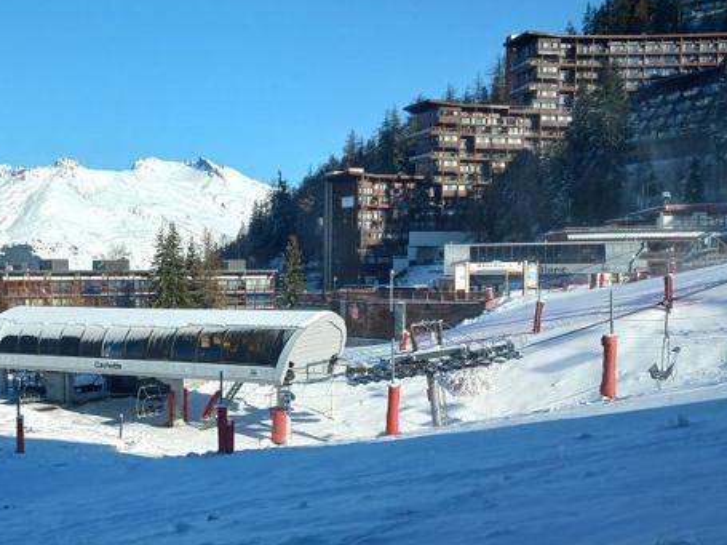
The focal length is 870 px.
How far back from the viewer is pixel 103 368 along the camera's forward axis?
93.6ft

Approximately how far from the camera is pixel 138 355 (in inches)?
1108

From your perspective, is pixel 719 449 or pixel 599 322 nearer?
pixel 719 449

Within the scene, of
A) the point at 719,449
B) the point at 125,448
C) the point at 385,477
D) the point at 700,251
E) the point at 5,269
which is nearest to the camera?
the point at 719,449

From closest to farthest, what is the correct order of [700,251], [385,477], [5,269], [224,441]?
[385,477] → [224,441] → [700,251] → [5,269]

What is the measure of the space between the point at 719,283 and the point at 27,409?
2212cm

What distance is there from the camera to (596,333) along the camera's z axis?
82.1ft

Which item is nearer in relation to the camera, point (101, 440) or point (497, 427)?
point (497, 427)

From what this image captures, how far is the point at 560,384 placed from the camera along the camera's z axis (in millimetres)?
21992

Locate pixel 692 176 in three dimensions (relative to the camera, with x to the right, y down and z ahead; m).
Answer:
(28.99, -8.40, 79.66)

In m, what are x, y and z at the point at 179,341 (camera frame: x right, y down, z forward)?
(-5.93, 2.22, 27.80)

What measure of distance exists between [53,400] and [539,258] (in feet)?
151

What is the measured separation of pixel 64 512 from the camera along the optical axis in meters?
10.9

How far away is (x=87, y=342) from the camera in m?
28.9

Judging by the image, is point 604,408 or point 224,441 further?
point 224,441

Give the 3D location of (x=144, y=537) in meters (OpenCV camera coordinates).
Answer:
(-2.22, 2.70, 8.64)

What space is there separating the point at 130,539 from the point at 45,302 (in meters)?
66.3

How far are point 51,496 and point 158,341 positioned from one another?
602 inches

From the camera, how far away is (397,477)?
10079mm

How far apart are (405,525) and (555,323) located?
2181cm

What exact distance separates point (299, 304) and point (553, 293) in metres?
30.1

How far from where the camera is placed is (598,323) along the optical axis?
25115 millimetres

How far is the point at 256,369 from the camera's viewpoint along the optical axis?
2623 centimetres
